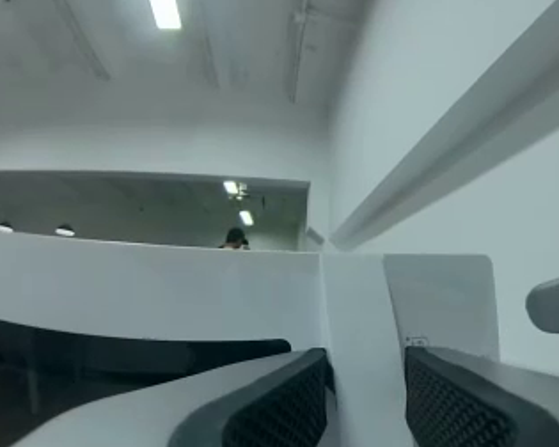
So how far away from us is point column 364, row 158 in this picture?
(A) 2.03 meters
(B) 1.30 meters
B
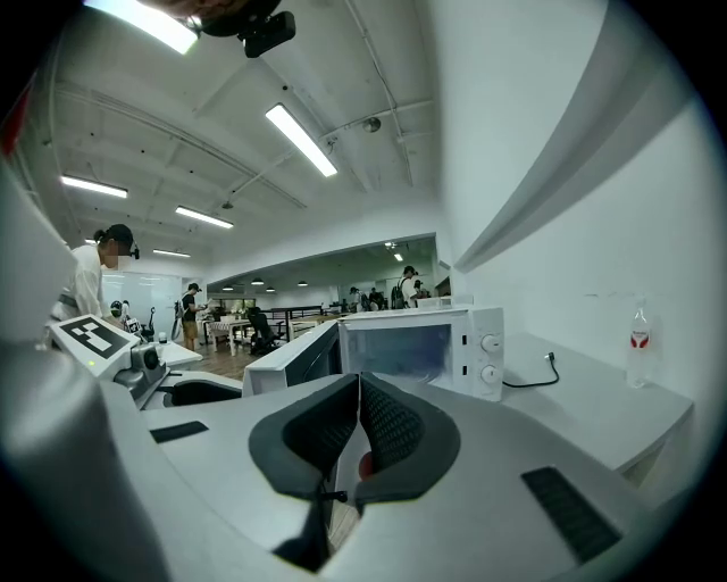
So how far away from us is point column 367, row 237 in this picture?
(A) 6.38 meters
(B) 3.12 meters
B
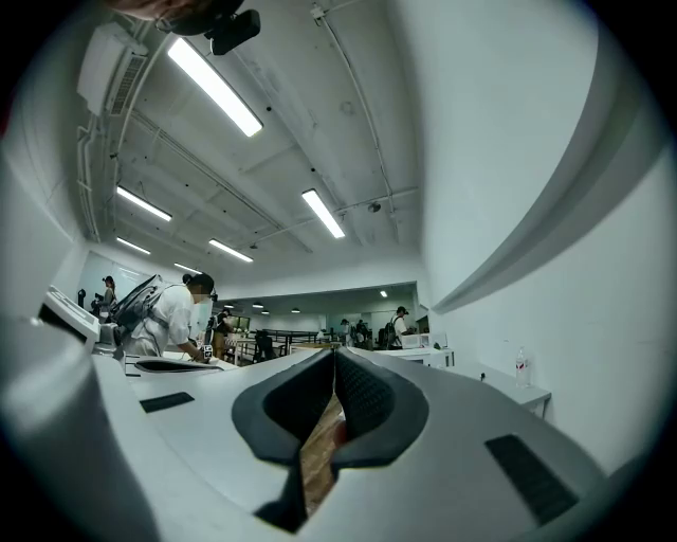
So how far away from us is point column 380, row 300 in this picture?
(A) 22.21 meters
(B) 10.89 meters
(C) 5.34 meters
C
